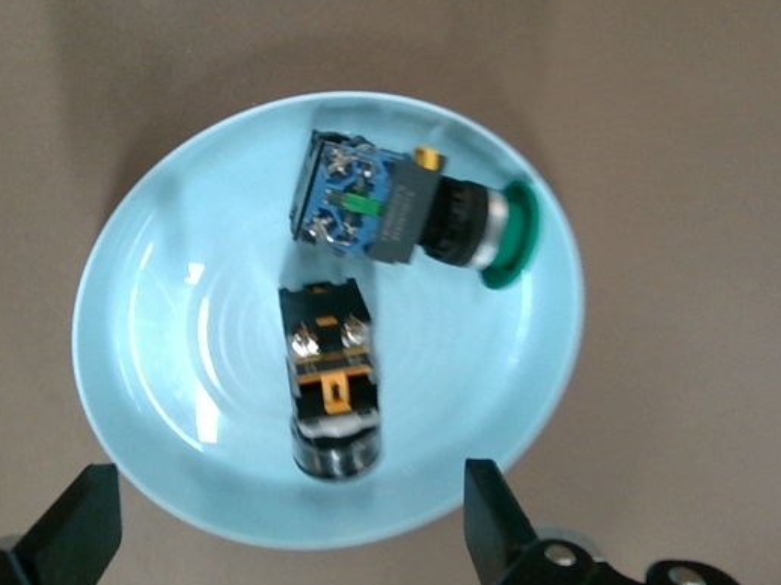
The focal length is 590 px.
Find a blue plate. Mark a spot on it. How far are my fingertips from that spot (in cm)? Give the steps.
Where the fingertips would meet: at (295, 473), depth ≈ 16.4 cm
Blue plate: at (178, 343), depth ≈ 21.9 cm
Forward = object depth - fingertip depth = 21.9 - 16.4 = 5.5 cm
Right of the fingertips ≈ -4.7 cm
Down from the fingertips ≈ -2.8 cm
Distance = √(forward² + right² + down²) = √(5.5² + (-4.7)² + (-2.8)²) = 7.8 cm
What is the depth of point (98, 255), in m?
0.18
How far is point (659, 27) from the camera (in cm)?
20.6
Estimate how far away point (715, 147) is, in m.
0.23
